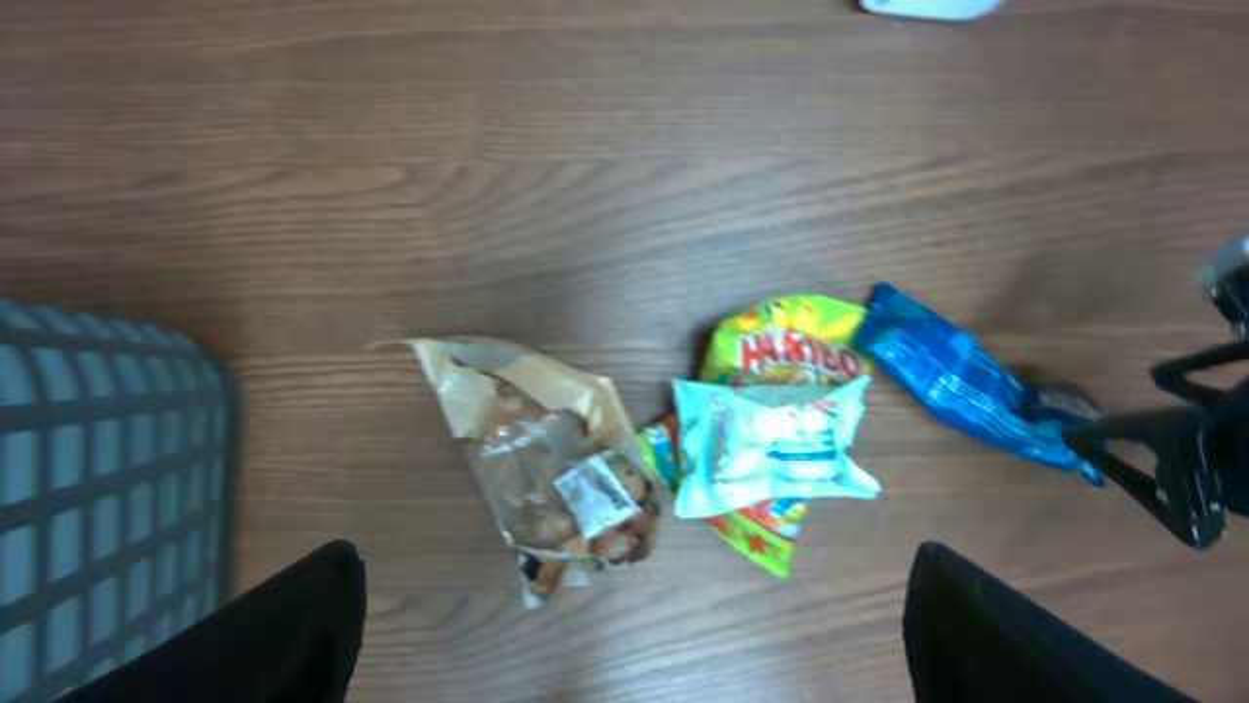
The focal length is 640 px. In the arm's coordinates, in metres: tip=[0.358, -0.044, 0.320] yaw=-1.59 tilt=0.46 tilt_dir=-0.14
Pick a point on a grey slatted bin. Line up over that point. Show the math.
Grey slatted bin: pixel (120, 399)
Going straight down, the gripper lands at: (597, 412)
Gap right in the picture ≈ -0.214 m
Gap up in the picture ≈ 0.012 m
Picture right, in the arm's axes = (cos(yaw), sin(yaw)) = (cos(-1.59), sin(-1.59)) = (-0.019, -1.000)
Picture up, in the arm's axes = (-sin(yaw), cos(yaw)) = (1.000, -0.019)
Move = gap right × picture right + gap up × picture up = -0.214 × (-0.019, -1.000) + 0.012 × (1.000, -0.019) = (0.016, 0.214) m
New position = tip + move = (0.358, -0.044) + (0.016, 0.214) = (0.374, 0.170) m
Distance to move = √(0.016² + 0.214²) = 0.215 m
Already lined up (within 0.02 m)? 0.215 ≥ 0.02, so no
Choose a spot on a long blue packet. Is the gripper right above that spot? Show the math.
Long blue packet: pixel (926, 352)
Going straight down, the gripper lands at: (597, 412)
Gap right in the picture ≈ 0.205 m
Gap up in the picture ≈ 0.037 m
Picture right, in the arm's axes = (cos(yaw), sin(yaw)) = (cos(-1.59), sin(-1.59)) = (-0.019, -1.000)
Picture up, in the arm's axes = (-sin(yaw), cos(yaw)) = (1.000, -0.019)
Move = gap right × picture right + gap up × picture up = 0.205 × (-0.019, -1.000) + 0.037 × (1.000, -0.019) = (0.033, -0.206) m
New position = tip + move = (0.358, -0.044) + (0.033, -0.206) = (0.391, -0.250) m
Distance to move = √(0.033² + (-0.206)²) = 0.209 m
Lined up (within 0.02 m)? 0.209 ≥ 0.02, so no
